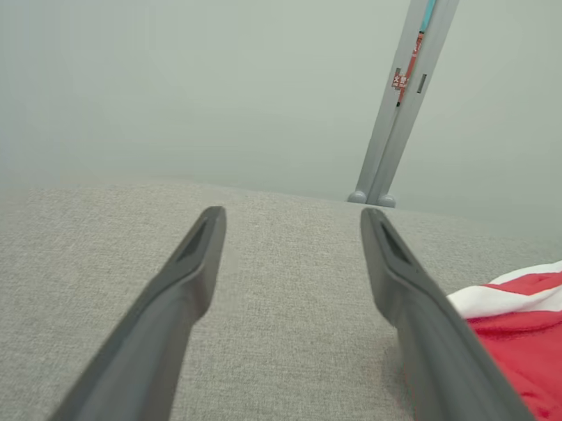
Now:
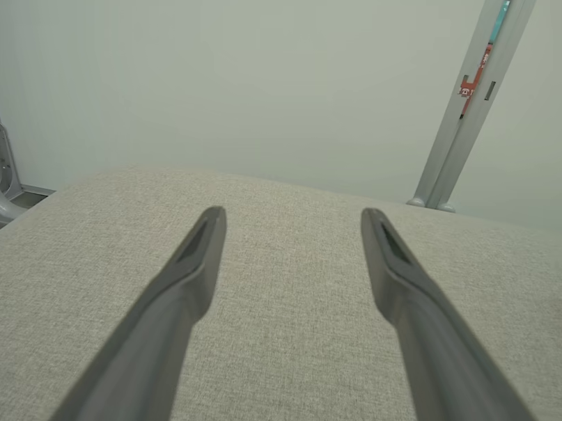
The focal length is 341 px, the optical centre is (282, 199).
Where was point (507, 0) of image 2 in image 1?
out of view
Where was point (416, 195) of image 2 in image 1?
[358, 188]
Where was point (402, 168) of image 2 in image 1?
[342, 162]
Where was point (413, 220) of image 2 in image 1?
[342, 220]
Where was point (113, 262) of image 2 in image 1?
out of view
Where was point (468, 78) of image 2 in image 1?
[400, 71]
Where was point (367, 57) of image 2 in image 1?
[300, 50]
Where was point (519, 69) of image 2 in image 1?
[448, 62]
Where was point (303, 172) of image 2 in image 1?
[244, 170]
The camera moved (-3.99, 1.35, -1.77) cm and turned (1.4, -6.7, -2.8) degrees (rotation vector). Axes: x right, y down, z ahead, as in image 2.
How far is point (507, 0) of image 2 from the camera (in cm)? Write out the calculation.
Same point in image 1: out of view, so can't triangulate
Depth by eye ~ 55.4 cm
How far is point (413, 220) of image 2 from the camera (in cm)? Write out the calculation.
Same point in image 1: (342, 220)
Lens distortion: small
Corrected for the turn = (342, 220) rotated by (-1.4, 6.7, 2.8) degrees = (383, 233)
Disparity in x = 383 - 413 = -30 px
Pixels from centre = 383 - 282 = 101 px
Depth = (focal length * move right - pixels from centre * move ahead) / disparity = (341 * (-3.99) - 101 * (-1.77)) / (-30) = (-1360.59 - (-178.77)) / (-30) = -1181.82 / (-30) = 39.4 cm
